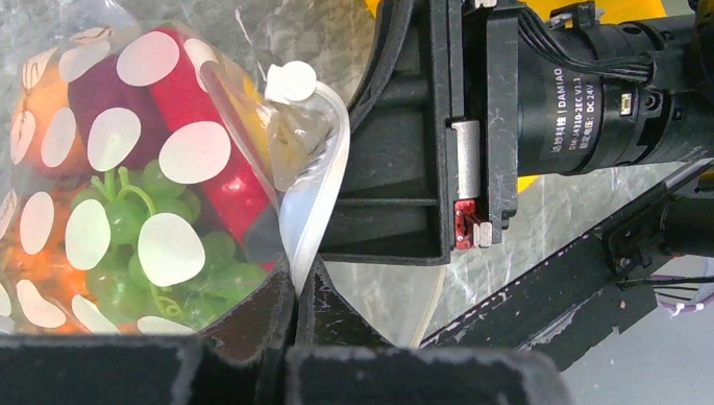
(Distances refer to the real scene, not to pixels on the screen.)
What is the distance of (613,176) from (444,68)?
0.434 metres

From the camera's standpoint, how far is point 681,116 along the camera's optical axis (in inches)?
6.47

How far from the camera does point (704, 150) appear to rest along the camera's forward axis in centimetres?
17.7

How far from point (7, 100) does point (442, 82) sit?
0.285m

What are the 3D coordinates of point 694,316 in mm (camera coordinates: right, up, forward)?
(403, -137, 565)

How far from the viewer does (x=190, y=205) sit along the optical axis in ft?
0.556

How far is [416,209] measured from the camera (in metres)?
0.172

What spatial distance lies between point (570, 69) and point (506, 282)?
0.320 m

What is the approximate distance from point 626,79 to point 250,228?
14.2cm

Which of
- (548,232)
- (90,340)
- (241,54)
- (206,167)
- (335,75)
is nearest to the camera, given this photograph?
(90,340)

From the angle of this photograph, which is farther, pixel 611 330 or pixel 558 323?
pixel 611 330

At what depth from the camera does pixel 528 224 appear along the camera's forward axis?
0.457 metres

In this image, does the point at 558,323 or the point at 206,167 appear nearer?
the point at 206,167

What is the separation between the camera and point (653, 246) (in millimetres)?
512

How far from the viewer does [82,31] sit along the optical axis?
0.291 metres

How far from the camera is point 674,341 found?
551mm

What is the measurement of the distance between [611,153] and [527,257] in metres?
0.304

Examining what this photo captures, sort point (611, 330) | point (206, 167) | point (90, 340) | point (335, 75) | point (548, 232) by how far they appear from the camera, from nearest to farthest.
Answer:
point (90, 340)
point (206, 167)
point (335, 75)
point (548, 232)
point (611, 330)

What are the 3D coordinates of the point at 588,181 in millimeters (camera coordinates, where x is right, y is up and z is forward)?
(242, 22, 490)

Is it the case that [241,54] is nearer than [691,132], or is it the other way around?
[691,132]

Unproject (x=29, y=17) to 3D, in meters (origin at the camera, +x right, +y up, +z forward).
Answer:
(-0.215, 0.122, 0.278)

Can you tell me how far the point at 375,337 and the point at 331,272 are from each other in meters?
0.295

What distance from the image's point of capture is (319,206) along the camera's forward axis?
0.136 m
